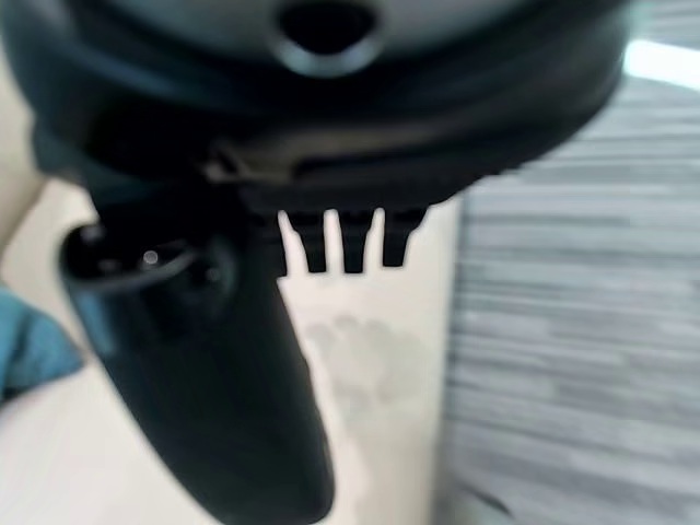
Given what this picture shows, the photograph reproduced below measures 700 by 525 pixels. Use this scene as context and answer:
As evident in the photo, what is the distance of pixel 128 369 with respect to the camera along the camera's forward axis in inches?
2.55

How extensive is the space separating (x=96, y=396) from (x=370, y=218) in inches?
12.93

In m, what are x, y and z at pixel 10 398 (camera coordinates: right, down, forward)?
(-0.344, 0.128, 0.329)

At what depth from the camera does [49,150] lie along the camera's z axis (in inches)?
2.13

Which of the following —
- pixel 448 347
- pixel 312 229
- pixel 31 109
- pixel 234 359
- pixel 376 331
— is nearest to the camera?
pixel 31 109

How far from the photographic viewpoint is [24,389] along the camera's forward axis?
0.321 m

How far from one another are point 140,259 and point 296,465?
7.0 centimetres

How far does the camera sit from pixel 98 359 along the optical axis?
0.064m

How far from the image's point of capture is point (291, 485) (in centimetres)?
9.9

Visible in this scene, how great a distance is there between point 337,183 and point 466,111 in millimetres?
24

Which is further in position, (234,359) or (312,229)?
(312,229)

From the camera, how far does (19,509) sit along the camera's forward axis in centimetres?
27.4

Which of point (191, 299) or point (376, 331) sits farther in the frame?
point (376, 331)

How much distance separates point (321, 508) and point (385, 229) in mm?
101

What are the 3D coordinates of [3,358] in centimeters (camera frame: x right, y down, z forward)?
(-30.9, 7.7, 29.0)

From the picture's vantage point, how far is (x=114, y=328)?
0.197 ft

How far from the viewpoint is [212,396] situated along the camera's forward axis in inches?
2.85

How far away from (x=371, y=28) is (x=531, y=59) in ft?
0.069

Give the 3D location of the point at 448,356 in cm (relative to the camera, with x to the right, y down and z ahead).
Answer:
(19.8, 16.5, 65.3)

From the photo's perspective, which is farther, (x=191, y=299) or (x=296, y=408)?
(x=296, y=408)

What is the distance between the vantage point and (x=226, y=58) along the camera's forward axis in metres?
0.042

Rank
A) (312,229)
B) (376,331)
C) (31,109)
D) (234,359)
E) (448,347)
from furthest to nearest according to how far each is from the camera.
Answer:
1. (448,347)
2. (376,331)
3. (312,229)
4. (234,359)
5. (31,109)
